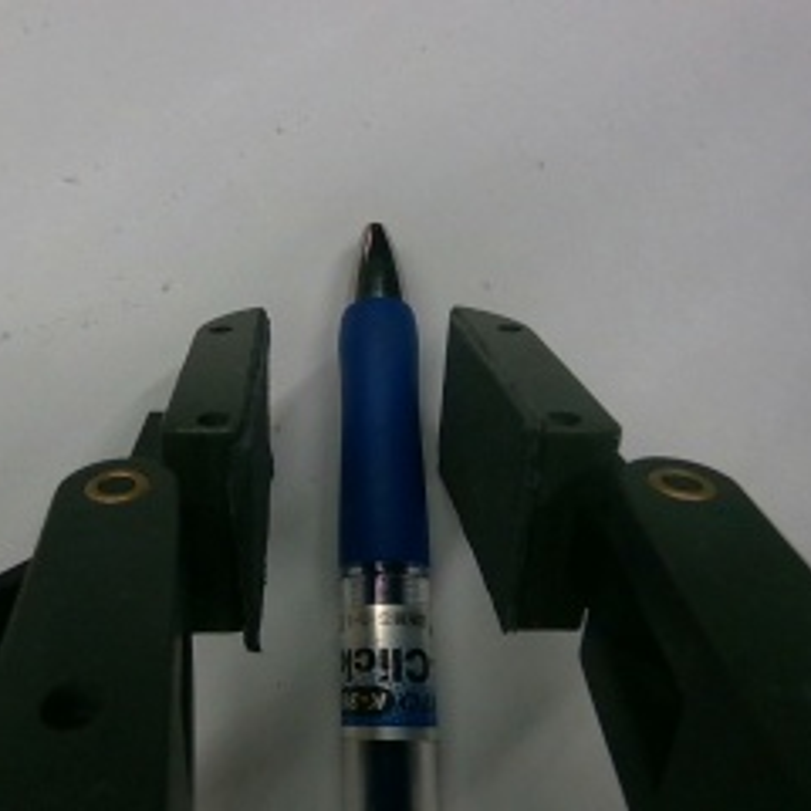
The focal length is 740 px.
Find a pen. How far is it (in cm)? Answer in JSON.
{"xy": [390, 667], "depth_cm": 8.7}
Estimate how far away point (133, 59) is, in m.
0.140
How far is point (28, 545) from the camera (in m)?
0.102
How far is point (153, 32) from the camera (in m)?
0.143
